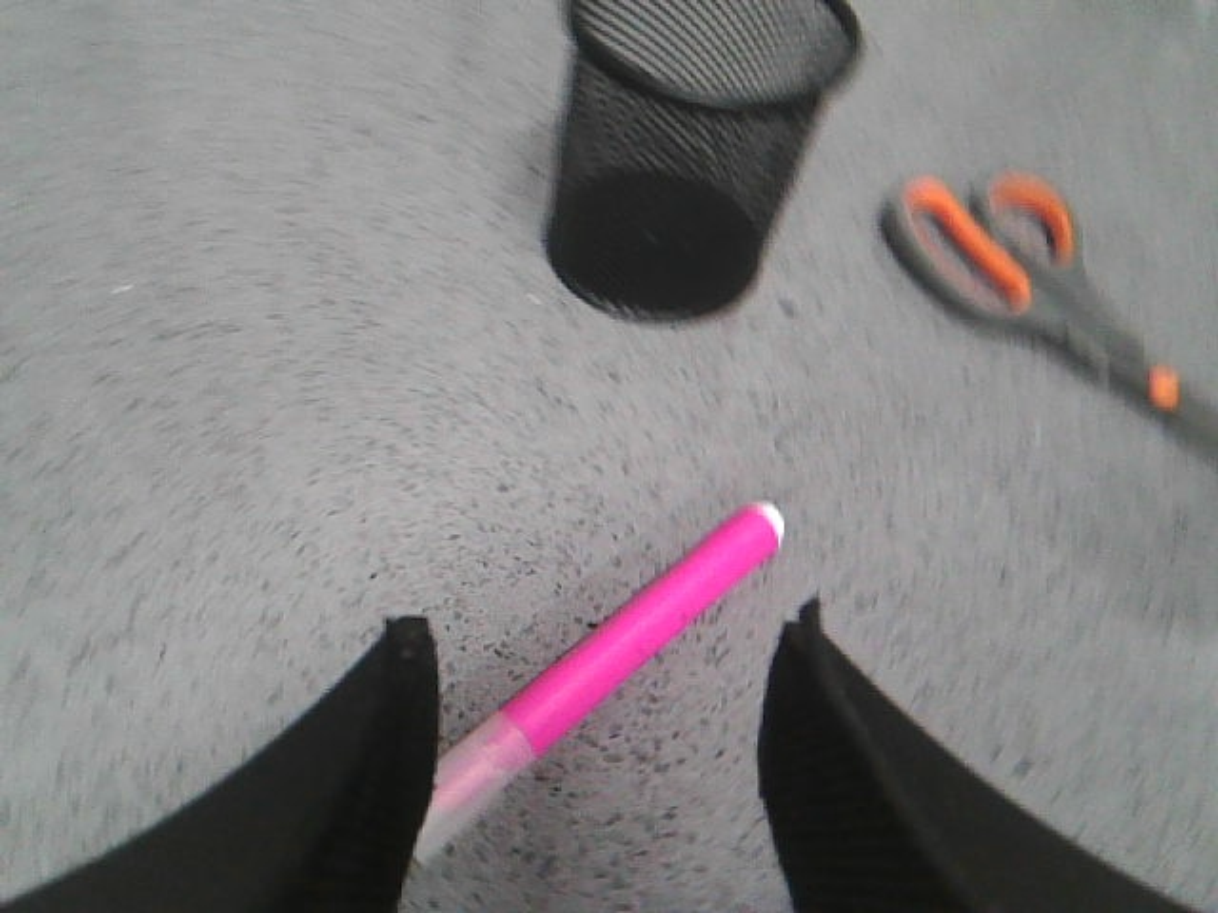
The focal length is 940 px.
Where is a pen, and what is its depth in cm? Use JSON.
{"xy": [628, 659], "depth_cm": 24.7}
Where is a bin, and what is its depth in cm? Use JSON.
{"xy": [693, 141], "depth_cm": 26.0}
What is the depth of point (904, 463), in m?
0.304
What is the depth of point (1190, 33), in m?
0.474
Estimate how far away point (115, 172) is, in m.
0.341
